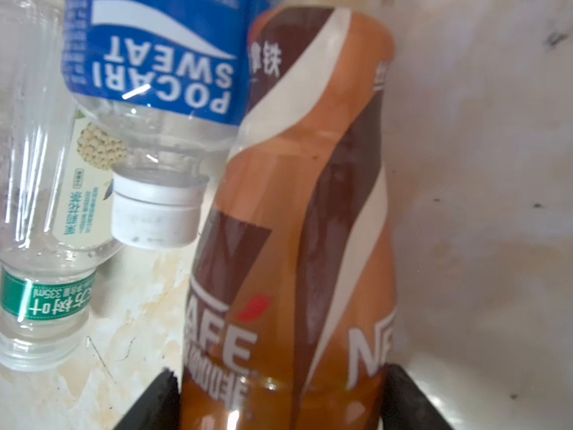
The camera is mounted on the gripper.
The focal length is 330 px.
<question>Between saying the blue-labelled bottle located at 167,31 is on the photo's right and saying it is on the photo's left, which is the mistake, the first or the second?
A. the second B. the first</question>
<answer>B. the first</answer>
<question>Does the blue-labelled bottle located at 167,31 sit sideways between the brown coffee bottle located at 295,222 and the image's left edge?
A. yes B. no</question>
<answer>A. yes</answer>
<question>Calling sorted(objects, key=lambda o: o.y) on pixel coordinates with y pointing down, which is first, the blue-labelled bottle located at 167,31 or the brown coffee bottle located at 295,222?
A. the blue-labelled bottle B. the brown coffee bottle</question>
<answer>A. the blue-labelled bottle</answer>
